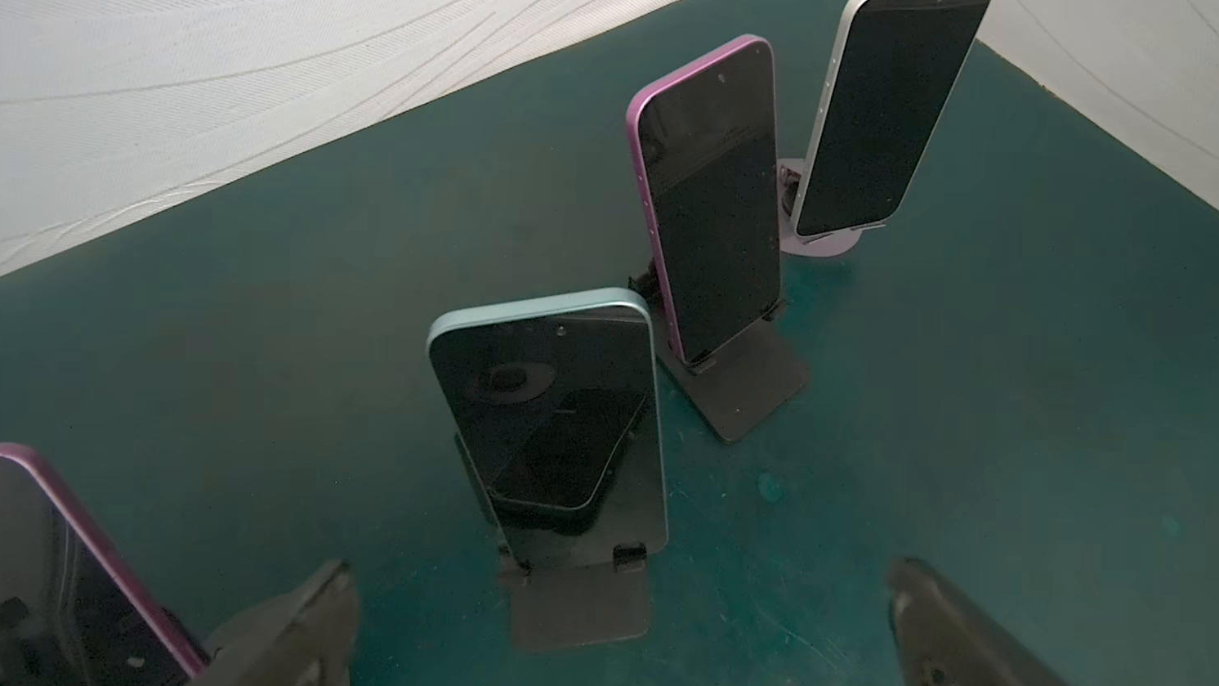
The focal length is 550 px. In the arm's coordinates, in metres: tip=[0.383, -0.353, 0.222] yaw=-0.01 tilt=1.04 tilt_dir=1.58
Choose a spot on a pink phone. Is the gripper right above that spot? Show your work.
Pink phone: pixel (703, 116)
Spot straight below the gripper: (627, 640)
Error right in the image ~ 0.034 m
Error up in the image ~ 0.164 m
Image right, in the arm's axes = (cos(yaw), sin(yaw)) = (cos(-0.01), sin(-0.01)) = (1.000, -0.010)
Image up, in the arm's axes = (-sin(yaw), cos(yaw)) = (0.010, 1.000)
Move = error right * image right + error up * image up = 0.034 * (1.000, -0.010) + 0.164 * (0.010, 1.000) = (0.036, 0.164) m
New position = tip + move = (0.383, -0.353) + (0.036, 0.164) = (0.419, -0.189) m
Length of the move = sqrt(0.036**2 + 0.164**2) = 0.168 m
Lined up (within 0.02 m)? 0.168 >= 0.02, so no
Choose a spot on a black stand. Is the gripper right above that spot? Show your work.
Black stand: pixel (752, 372)
Spot straight below the gripper: (627, 640)
Error right in the image ~ 0.078 m
Error up in the image ~ 0.129 m
Image right, in the arm's axes = (cos(yaw), sin(yaw)) = (cos(-0.01), sin(-0.01)) = (1.000, -0.010)
Image up, in the arm's axes = (-sin(yaw), cos(yaw)) = (0.010, 1.000)
Move = error right * image right + error up * image up = 0.078 * (1.000, -0.010) + 0.129 * (0.010, 1.000) = (0.079, 0.128) m
New position = tip + move = (0.383, -0.353) + (0.079, 0.128) = (0.462, -0.225) m
Length of the move = sqrt(0.079**2 + 0.128**2) = 0.150 m
Lined up (within 0.02 m)? 0.150 >= 0.02, so no
